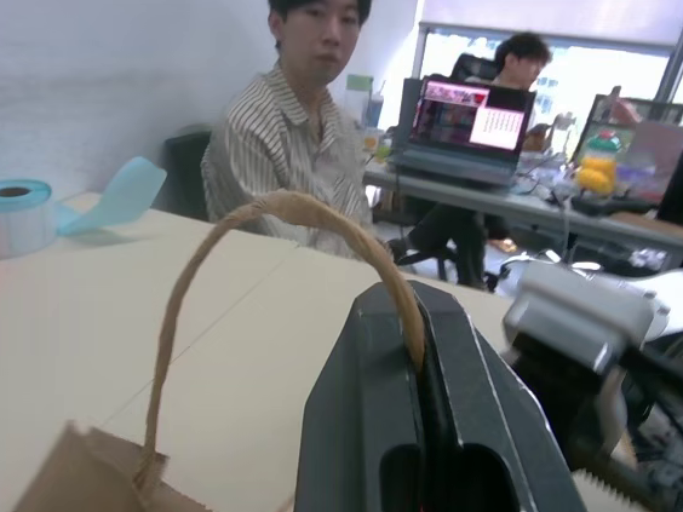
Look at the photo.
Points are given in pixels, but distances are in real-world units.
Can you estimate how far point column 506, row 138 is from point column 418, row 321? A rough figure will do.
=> 1.29 metres
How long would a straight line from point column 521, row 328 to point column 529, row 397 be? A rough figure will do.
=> 0.11 metres
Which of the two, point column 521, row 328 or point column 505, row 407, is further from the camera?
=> point column 521, row 328
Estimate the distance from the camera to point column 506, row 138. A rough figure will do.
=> 1.24 metres
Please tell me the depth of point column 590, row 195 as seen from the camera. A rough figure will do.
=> 1.15 metres
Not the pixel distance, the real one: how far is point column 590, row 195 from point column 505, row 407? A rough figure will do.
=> 1.25 metres
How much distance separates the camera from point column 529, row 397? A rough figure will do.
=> 0.06 metres
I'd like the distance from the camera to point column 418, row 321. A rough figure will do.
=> 0.07 metres
